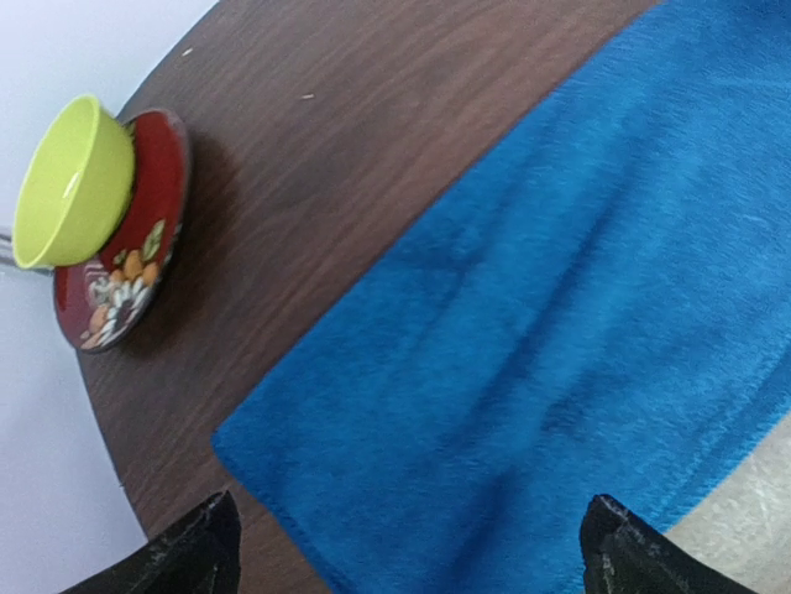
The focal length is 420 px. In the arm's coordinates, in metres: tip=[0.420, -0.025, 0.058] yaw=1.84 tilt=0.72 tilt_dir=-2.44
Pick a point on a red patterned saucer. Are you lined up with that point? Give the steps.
Red patterned saucer: pixel (103, 293)
Where the gripper would land, going straight down: (454, 490)
Offset right in the image ≈ -0.215 m
Offset up in the image ≈ 0.086 m
Image right, in the arm's axes = (cos(yaw), sin(yaw)) = (cos(1.84), sin(1.84)) = (-0.266, 0.964)
Image up, in the arm's axes = (-sin(yaw), cos(yaw)) = (-0.964, -0.266)
Move = offset right · image right + offset up · image up = -0.215 · (-0.266, 0.964) + 0.086 · (-0.964, -0.266) = (-0.026, -0.230) m
Target = tip + move = (0.420, -0.025) + (-0.026, -0.230) = (0.394, -0.255) m
Distance to move = √((-0.026)² + (-0.230)²) = 0.231 m
Lined up (within 0.02 m)? 0.231 ≥ 0.02, so no
